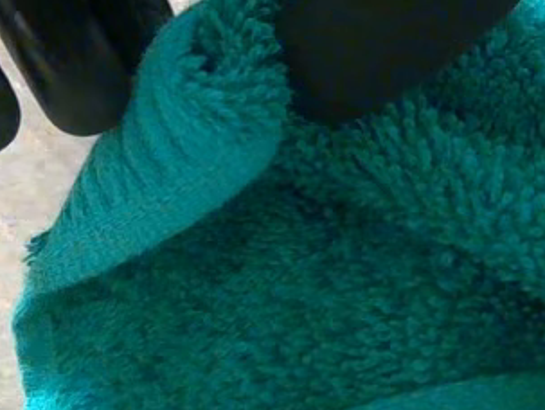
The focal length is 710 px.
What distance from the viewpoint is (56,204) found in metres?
0.634

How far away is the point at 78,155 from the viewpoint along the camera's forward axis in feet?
2.123

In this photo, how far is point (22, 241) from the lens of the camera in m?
0.619

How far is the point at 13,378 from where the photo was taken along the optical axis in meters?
0.597
